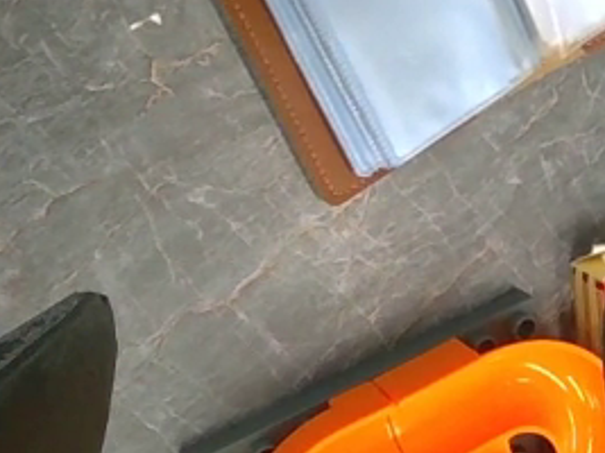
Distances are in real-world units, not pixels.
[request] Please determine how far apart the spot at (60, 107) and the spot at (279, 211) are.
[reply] 72 millimetres
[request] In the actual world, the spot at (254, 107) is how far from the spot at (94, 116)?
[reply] 47 millimetres
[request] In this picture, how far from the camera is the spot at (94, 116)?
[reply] 277 millimetres
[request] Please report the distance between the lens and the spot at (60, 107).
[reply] 273 millimetres
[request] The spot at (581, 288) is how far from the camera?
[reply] 340 millimetres
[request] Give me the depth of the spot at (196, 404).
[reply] 310 millimetres
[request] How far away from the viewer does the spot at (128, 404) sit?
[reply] 303 millimetres
